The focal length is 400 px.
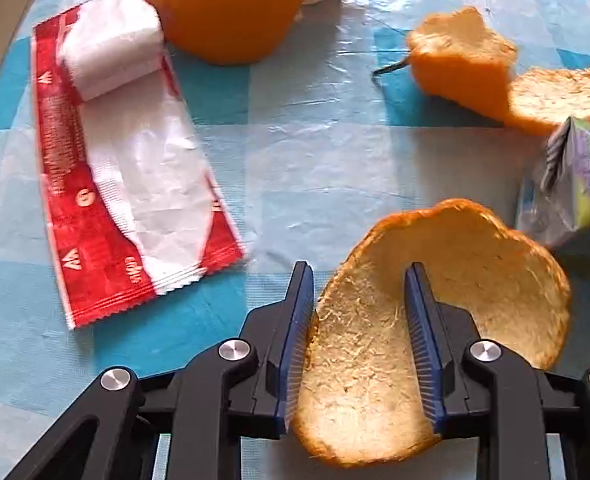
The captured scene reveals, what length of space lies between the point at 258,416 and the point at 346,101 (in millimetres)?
125

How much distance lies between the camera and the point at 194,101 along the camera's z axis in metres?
0.152

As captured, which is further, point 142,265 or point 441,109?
point 441,109

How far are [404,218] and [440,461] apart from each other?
0.087m

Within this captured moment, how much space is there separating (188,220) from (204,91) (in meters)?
0.055

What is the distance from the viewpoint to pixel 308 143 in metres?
0.149

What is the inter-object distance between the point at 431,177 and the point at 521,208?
3.7 centimetres

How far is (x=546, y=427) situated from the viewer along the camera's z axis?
65 millimetres

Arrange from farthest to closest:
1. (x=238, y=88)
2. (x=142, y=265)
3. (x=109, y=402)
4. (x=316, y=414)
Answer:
(x=238, y=88)
(x=142, y=265)
(x=316, y=414)
(x=109, y=402)

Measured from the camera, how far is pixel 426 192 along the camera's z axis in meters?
0.145

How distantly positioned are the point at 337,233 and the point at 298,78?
6.8 centimetres

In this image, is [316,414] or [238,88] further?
[238,88]

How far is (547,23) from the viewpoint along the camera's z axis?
174 millimetres

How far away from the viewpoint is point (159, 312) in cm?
13.0

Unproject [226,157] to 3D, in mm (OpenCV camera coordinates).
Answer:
(-26, -30, 146)

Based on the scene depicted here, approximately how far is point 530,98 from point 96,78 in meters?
0.176

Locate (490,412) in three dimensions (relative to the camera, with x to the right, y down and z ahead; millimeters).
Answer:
(35, 34, 64)

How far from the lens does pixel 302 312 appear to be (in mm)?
107

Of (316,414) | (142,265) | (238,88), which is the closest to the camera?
(316,414)

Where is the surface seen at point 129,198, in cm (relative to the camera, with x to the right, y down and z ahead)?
(-6.2, -1.3, 13.8)

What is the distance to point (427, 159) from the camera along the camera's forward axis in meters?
0.149

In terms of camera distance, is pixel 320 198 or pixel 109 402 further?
pixel 320 198

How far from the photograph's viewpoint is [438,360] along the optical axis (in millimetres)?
81
